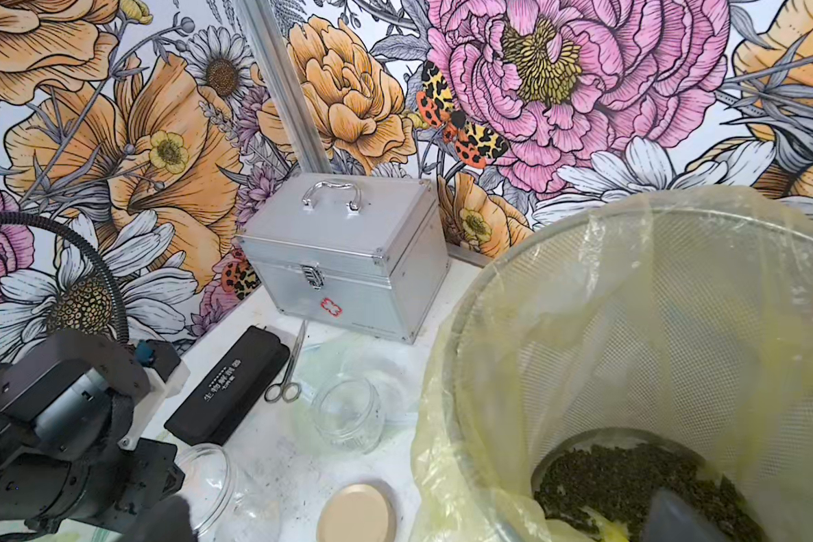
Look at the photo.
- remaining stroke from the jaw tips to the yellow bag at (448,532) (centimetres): 8
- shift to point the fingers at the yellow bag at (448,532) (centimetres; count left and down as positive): (-1, +12)
